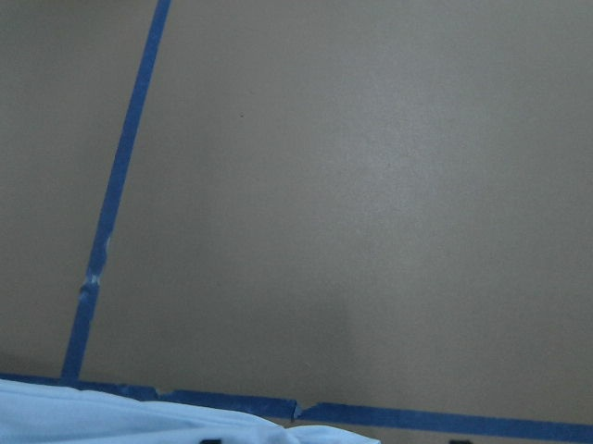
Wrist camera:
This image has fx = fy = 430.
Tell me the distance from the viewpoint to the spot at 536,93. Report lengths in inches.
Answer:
12.9
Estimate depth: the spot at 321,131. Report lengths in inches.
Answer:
11.9
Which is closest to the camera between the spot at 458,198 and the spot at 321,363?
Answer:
spot at 321,363
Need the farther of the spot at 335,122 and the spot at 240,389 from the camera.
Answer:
spot at 335,122
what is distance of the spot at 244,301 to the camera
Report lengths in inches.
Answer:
10.1
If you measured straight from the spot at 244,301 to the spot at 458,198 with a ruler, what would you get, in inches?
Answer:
6.2
